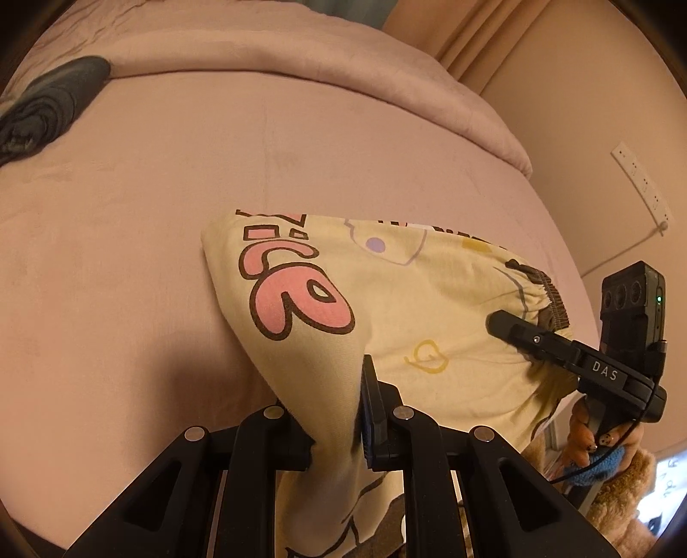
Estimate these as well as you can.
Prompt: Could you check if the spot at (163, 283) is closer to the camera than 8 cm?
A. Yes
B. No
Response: B

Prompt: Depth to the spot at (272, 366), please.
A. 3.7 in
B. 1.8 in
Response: A

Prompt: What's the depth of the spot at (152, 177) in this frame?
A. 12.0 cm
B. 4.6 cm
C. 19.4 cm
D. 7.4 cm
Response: C

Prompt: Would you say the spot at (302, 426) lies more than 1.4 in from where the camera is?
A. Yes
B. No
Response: A

